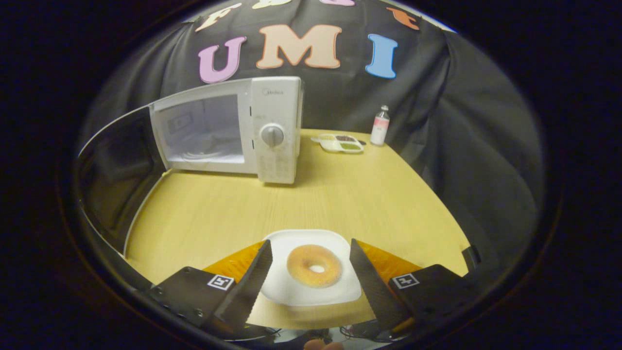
- Give me the depth of the doughnut at [314, 266].
- 19.3 centimetres
- please estimate depth for the spot at [422, 261]
- 19.4 centimetres
- Distance of the spot at [282, 110] from the lens?
- 24.1 centimetres
